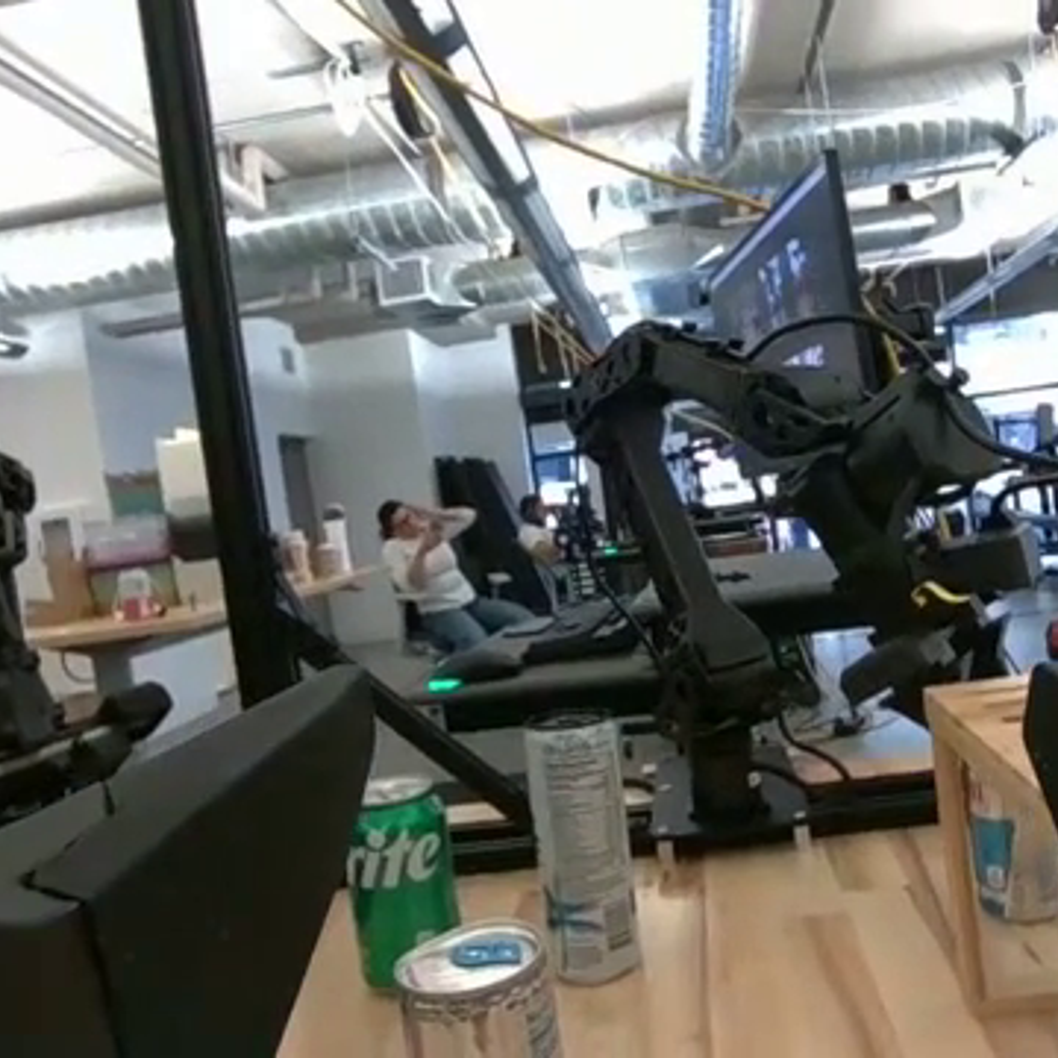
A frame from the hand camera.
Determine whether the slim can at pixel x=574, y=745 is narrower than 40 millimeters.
Nope.
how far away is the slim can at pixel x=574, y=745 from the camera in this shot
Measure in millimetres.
Roughly 568 millimeters.
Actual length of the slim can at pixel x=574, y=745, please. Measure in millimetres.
Roughly 159 millimeters.
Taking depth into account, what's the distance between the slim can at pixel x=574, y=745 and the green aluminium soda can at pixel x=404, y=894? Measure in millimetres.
Roughly 142 millimeters.
